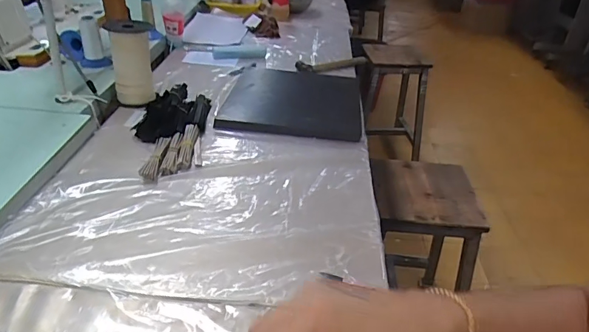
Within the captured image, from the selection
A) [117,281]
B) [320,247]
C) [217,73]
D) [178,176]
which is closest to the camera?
[117,281]

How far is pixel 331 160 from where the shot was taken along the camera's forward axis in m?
0.792

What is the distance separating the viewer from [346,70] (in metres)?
1.164

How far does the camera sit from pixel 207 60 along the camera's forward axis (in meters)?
1.179

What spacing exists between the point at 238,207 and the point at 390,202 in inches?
19.38

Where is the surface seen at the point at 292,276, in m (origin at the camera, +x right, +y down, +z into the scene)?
(-0.002, 0.142, 0.555)

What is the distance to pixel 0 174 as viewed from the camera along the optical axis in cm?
64.6

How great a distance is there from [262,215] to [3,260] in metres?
0.338

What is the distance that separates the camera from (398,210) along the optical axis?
1028 mm

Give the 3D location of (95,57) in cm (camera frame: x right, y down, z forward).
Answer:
(-46.1, -25.1, 100.5)

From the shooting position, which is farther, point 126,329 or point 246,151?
point 246,151

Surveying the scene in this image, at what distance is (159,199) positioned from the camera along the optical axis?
2.214ft

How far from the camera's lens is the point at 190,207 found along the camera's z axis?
0.661 metres

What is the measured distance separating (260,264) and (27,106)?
57.8 centimetres

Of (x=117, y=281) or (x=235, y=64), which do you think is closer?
(x=117, y=281)

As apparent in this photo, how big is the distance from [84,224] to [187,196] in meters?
0.152

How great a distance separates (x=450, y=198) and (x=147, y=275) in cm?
80.4

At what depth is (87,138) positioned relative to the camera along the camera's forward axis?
788mm

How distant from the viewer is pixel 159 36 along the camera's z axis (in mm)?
1205

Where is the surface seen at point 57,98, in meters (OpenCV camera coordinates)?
(-0.454, -0.129, 0.834)

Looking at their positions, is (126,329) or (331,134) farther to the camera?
(331,134)

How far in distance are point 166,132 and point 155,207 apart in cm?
20.0

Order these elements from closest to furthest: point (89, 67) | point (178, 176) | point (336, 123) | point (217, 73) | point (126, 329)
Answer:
1. point (126, 329)
2. point (178, 176)
3. point (336, 123)
4. point (89, 67)
5. point (217, 73)
